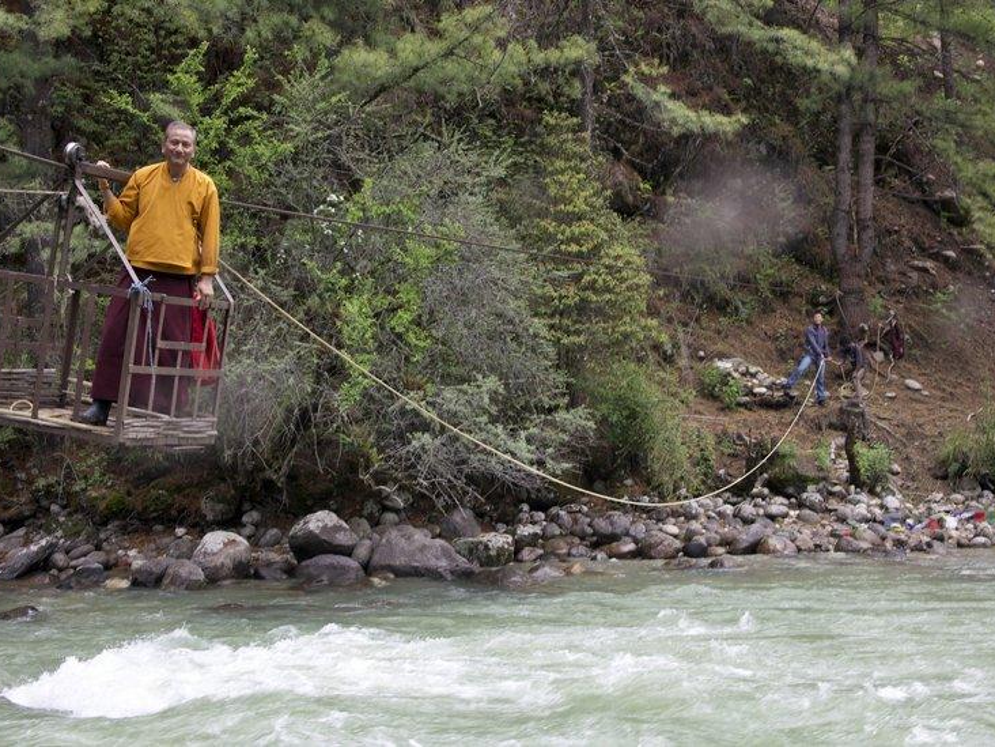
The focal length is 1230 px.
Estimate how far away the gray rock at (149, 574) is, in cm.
1113.3
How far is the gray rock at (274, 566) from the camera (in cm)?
1155.5
